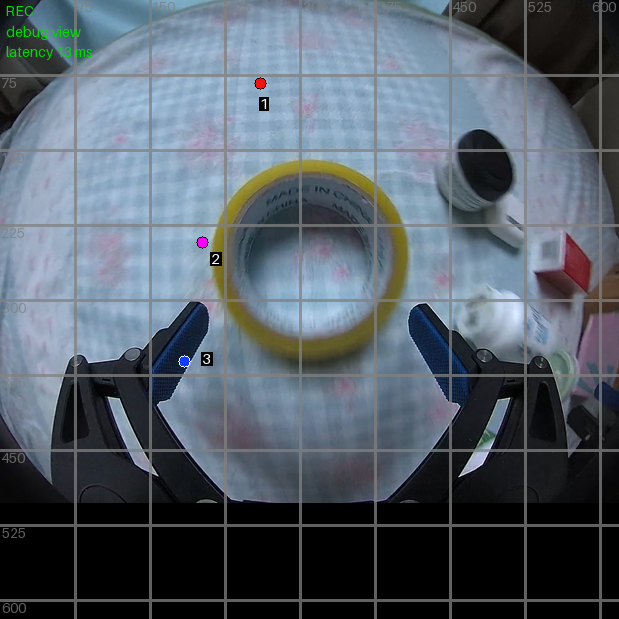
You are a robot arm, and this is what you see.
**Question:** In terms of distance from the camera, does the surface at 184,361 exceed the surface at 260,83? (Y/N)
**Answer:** N.

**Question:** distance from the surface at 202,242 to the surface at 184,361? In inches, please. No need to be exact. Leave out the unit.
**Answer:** 3

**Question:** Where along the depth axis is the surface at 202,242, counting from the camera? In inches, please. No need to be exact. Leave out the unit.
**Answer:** 5

